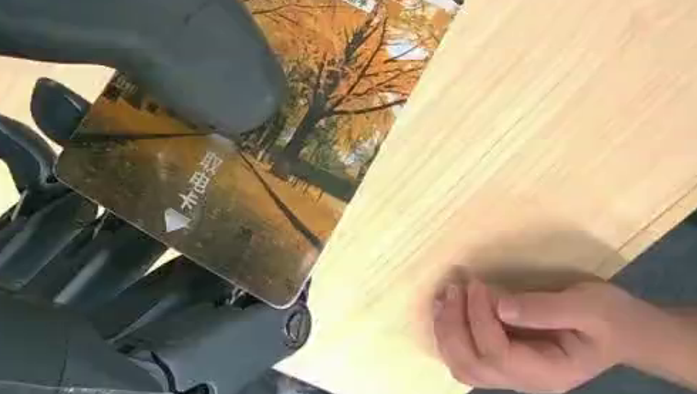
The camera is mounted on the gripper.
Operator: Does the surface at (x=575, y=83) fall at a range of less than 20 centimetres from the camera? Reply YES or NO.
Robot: NO.
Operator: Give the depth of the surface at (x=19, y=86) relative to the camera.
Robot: I'd estimate 27.4 centimetres.
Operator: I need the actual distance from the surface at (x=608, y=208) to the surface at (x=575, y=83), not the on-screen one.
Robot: 10.1 centimetres
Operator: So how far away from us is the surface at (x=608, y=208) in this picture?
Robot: Its depth is about 41.4 centimetres.
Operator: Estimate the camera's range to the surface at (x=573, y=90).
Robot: Depth: 35.6 centimetres.
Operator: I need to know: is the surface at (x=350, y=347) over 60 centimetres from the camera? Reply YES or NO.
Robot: NO.
